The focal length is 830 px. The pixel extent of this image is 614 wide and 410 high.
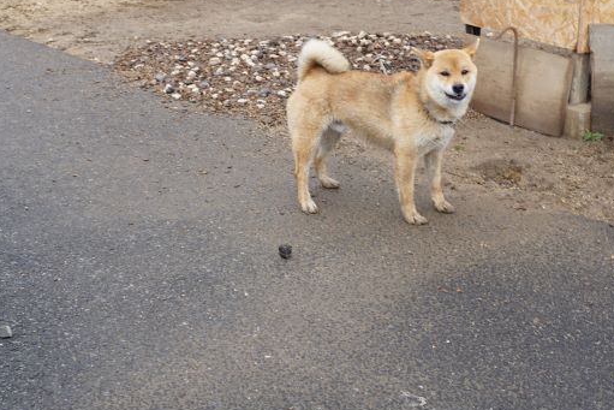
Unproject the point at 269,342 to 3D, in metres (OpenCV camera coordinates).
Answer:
(-0.19, 0.69, 4.20)

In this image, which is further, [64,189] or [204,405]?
[64,189]

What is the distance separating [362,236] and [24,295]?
81.9 inches

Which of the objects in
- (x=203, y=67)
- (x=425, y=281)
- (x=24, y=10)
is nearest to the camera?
(x=425, y=281)

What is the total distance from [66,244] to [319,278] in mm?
1647

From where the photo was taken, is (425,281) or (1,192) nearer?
(425,281)

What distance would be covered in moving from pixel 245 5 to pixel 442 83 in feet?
20.7

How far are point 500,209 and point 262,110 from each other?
105 inches

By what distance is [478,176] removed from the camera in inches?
244

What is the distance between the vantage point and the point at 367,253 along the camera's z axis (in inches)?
201

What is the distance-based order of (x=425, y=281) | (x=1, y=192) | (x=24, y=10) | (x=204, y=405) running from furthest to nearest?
(x=24, y=10), (x=1, y=192), (x=425, y=281), (x=204, y=405)

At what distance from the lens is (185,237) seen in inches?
208

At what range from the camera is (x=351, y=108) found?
5526mm

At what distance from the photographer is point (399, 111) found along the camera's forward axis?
5359 mm

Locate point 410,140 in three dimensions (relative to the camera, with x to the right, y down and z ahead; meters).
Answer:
(0.66, -0.42, 5.32)

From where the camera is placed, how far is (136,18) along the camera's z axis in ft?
34.4

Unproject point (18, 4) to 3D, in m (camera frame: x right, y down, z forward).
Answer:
(-3.95, -2.75, 11.25)

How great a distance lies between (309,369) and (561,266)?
5.95 ft

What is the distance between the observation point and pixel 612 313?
4436 mm

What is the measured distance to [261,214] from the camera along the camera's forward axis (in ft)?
18.4

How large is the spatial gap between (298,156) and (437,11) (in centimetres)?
539

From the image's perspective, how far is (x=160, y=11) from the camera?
10801 mm

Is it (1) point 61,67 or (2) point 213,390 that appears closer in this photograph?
(2) point 213,390
